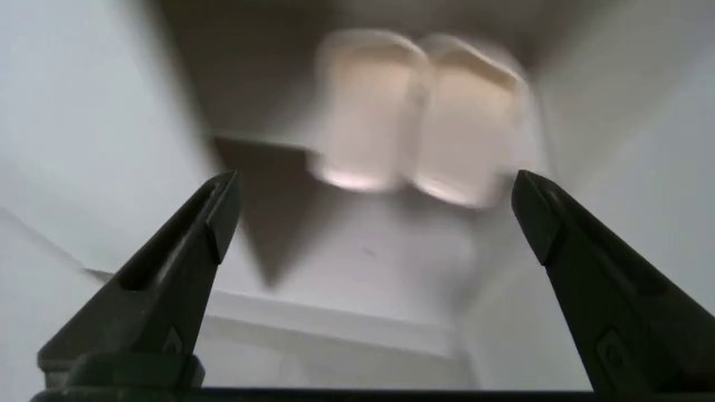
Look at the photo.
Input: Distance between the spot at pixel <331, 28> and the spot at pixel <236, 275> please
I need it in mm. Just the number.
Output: 352
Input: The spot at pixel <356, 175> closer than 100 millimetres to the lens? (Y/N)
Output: N
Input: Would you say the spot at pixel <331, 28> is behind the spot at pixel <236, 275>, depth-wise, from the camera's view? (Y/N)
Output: N
